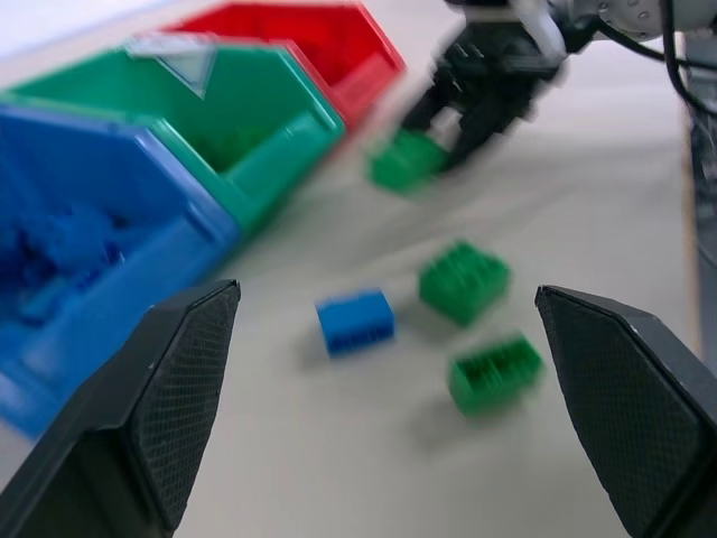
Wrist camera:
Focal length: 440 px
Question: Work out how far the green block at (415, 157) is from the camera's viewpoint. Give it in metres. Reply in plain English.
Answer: The depth of the green block at (415, 157) is 0.278 metres.

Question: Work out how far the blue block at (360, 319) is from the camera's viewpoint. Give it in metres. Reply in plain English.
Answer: The depth of the blue block at (360, 319) is 0.195 metres.

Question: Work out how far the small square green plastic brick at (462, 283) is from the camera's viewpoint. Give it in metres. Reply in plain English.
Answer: The depth of the small square green plastic brick at (462, 283) is 0.200 metres.

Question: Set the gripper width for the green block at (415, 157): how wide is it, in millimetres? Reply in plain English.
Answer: The physical width of the green block at (415, 157) comes out to 43 millimetres.

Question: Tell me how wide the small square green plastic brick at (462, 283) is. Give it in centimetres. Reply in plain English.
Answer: From the image, the width of the small square green plastic brick at (462, 283) is estimated at 3.7 centimetres.

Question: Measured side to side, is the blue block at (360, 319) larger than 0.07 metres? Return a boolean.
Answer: False

